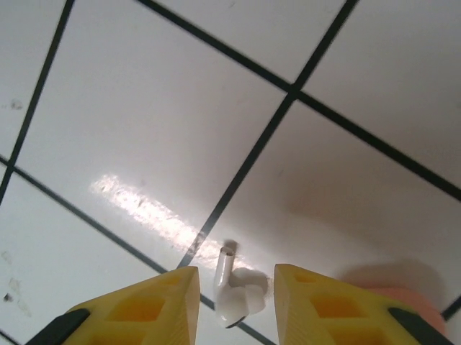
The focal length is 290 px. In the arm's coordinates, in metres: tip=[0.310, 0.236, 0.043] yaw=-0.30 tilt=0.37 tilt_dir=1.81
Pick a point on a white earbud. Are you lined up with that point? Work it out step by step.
White earbud: pixel (238, 302)
Where the gripper would land: (249, 243)
Offset right in the image ≈ -0.006 m
Offset up in the image ≈ -0.029 m
Image right, in the arm's axes = (cos(yaw), sin(yaw)) = (cos(-0.30), sin(-0.30)) = (0.955, -0.296)
Image up, in the arm's axes = (-sin(yaw), cos(yaw)) = (0.296, 0.955)
Move = offset right × image right + offset up × image up = -0.006 × (0.955, -0.296) + (-0.029) × (0.296, 0.955) = (-0.014, -0.026) m
Goal = tip + move = (0.310, 0.236) + (-0.014, -0.026) = (0.296, 0.210) m
Length of the move = √((-0.014)² + (-0.026)²) = 0.030 m
Lined up (within 0.02 m)? 0.030 ≥ 0.02, so no
